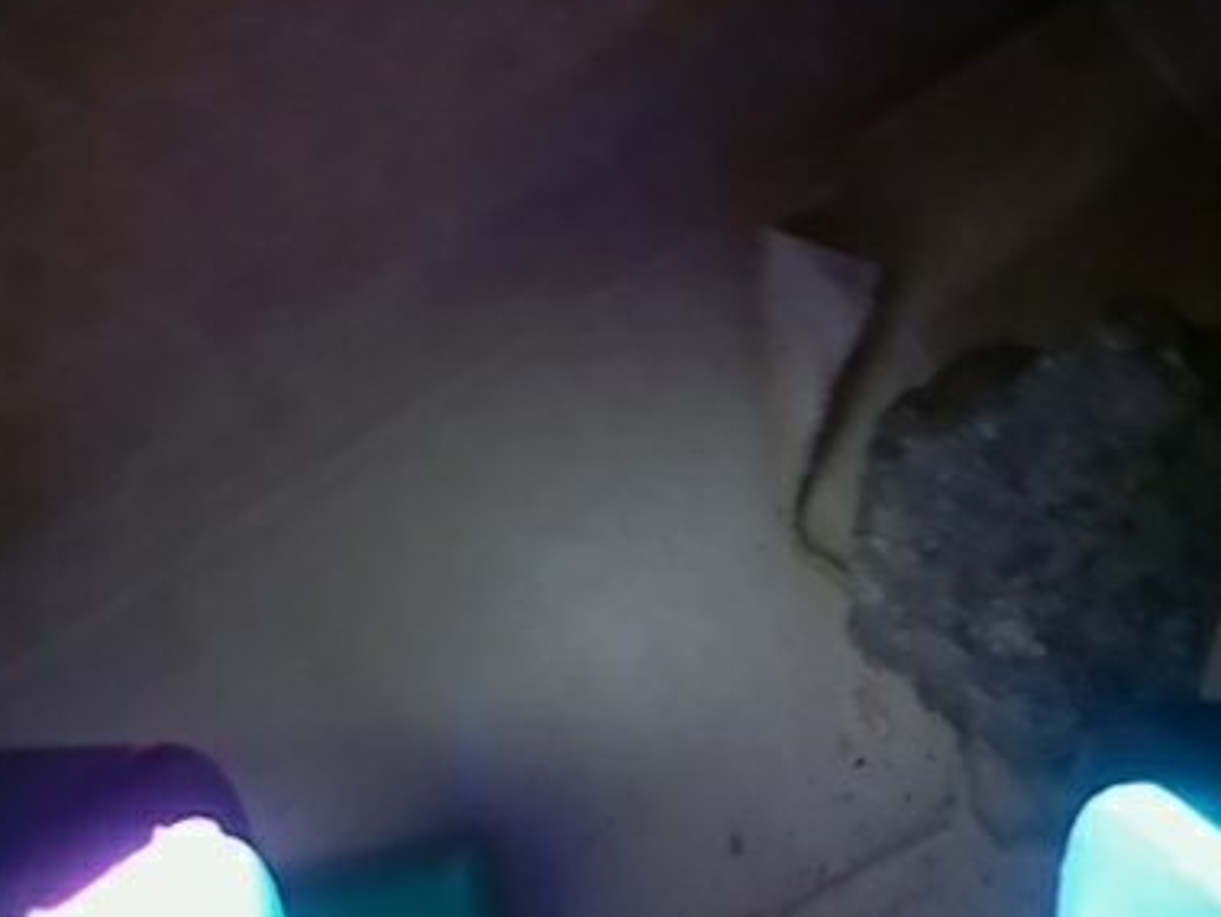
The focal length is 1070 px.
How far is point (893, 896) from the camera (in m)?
0.10
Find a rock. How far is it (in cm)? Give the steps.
Pixel: (1054, 502)
Opposite edges: (860, 491), (1217, 623)
Apparent size = sqrt((1217 - 860)^2 + (623 - 491)^2) = 381 px
True size ≈ 2.8 cm
Distance from the camera = focal length * true size / apparent size = 1070 * 2.8 / 381 = 7.9 cm
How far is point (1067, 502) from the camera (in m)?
0.08
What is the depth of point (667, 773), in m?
0.10
